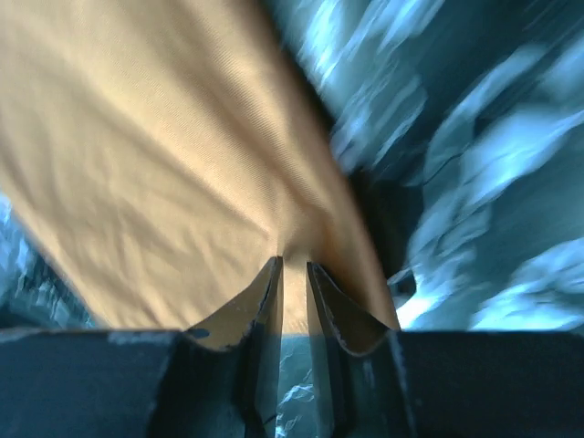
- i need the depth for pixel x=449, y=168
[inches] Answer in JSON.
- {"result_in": 4.1}
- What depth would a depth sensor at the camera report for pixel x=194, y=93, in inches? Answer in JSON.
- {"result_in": 5.2}
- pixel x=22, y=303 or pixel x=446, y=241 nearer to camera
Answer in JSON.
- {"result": "pixel x=446, y=241"}
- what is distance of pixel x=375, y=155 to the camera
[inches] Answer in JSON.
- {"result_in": 4.4}
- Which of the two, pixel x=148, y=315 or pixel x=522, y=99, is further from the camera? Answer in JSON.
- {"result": "pixel x=148, y=315"}
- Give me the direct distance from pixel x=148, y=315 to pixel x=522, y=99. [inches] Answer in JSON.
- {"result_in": 9.0}
